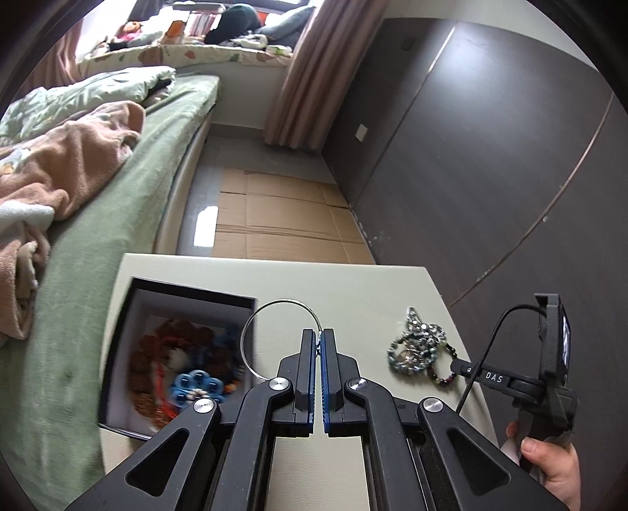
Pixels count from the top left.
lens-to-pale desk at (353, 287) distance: 11.8 in
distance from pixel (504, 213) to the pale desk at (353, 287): 21.6 in
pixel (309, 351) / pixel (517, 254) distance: 25.7 in
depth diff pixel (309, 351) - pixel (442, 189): -23.9 in
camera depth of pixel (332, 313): 10.4 in
